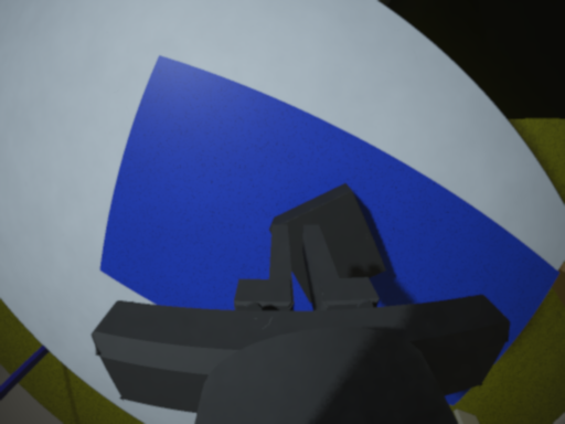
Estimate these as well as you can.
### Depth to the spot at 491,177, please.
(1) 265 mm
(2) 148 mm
1

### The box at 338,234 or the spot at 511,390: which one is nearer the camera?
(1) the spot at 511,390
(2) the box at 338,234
2

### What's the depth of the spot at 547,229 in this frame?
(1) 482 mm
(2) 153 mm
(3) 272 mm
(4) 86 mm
3

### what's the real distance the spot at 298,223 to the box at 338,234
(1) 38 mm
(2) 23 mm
1

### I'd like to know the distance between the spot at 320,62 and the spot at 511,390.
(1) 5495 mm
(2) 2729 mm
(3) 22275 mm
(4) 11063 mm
2

